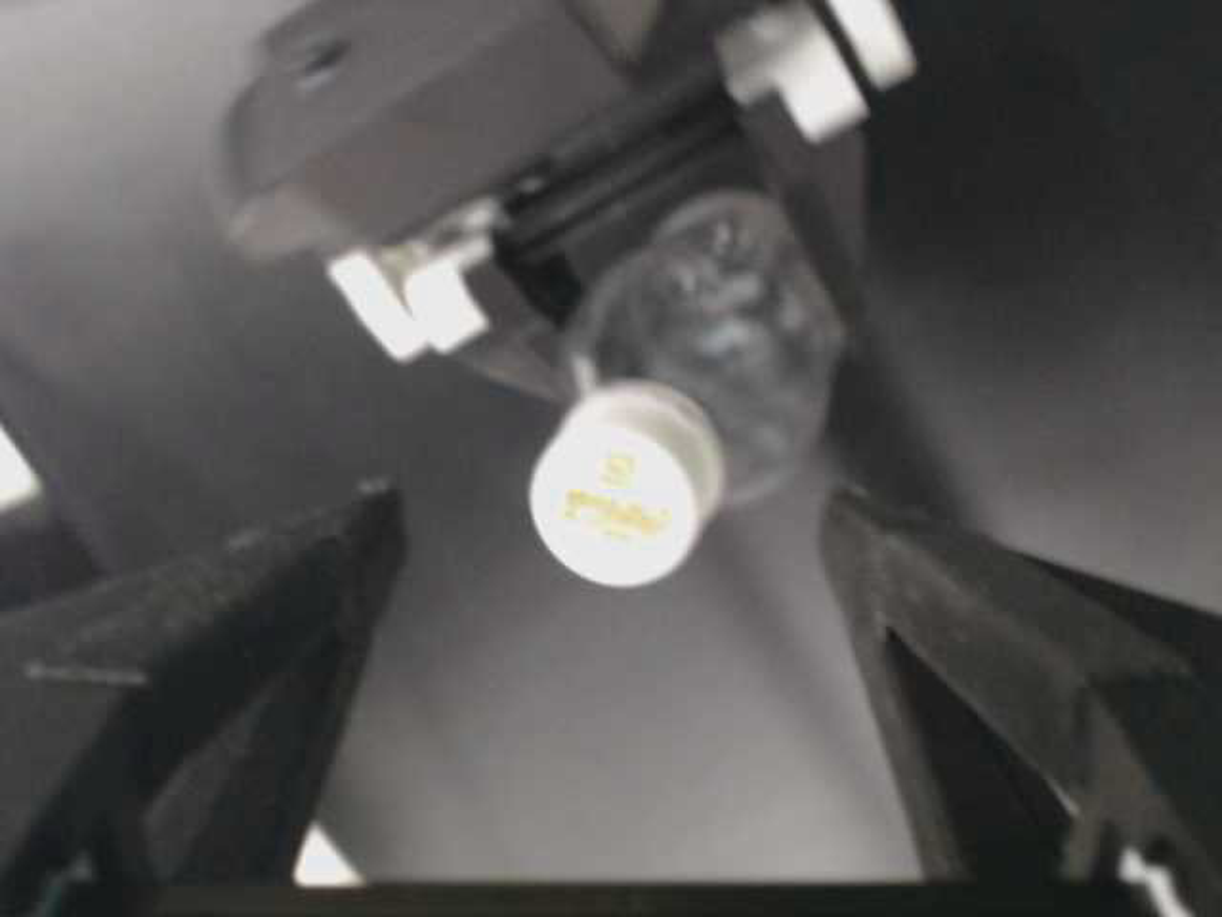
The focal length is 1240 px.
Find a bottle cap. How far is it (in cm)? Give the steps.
Position in the image: (623, 486)
Edge pixels: (575, 572), (682, 393)
Size in the image = √((682 − 575)² + (572 − 393)²) = 209 px
True size ≈ 3.9 cm
Distance from the camera = focal length × true size ÷ size in the image = 1240 × 3.9 ÷ 209 = 23.1 cm
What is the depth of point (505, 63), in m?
0.196
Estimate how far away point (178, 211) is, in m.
0.419
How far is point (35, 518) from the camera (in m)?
0.480
